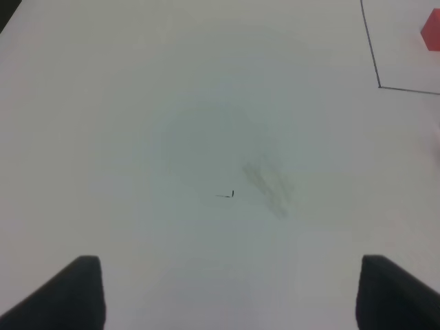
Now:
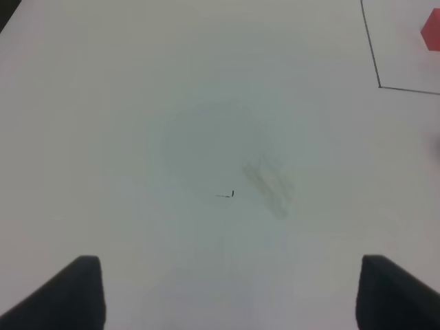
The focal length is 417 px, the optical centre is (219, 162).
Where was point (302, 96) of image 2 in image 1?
[302, 96]
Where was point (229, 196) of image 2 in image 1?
[230, 196]
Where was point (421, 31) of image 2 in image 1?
[421, 32]
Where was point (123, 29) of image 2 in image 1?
[123, 29]
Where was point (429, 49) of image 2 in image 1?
[429, 49]
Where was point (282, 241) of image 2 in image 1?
[282, 242]
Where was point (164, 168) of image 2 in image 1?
[164, 169]
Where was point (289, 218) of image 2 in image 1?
[288, 219]
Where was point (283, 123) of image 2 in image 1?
[283, 123]
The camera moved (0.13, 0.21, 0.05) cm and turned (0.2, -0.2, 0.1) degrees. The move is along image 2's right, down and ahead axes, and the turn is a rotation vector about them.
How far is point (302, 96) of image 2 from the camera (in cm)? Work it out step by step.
In image 1: (302, 96)
Lens distortion: small
Without the rotation = (302, 96) rotated by (-0.2, 0.2, -0.1) degrees = (303, 97)
Parallax in x = 303 - 302 = 1 px, too small to triangulate
Depth ≈ 51.9 cm
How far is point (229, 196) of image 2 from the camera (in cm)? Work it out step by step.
In image 1: (230, 196)
Lens distortion: small
Without the rotation = (230, 196) rotated by (-0.2, 0.2, -0.1) degrees = (232, 197)
Parallax in x = 232 - 229 = 3 px, too small to triangulate
Depth ≈ 41.5 cm
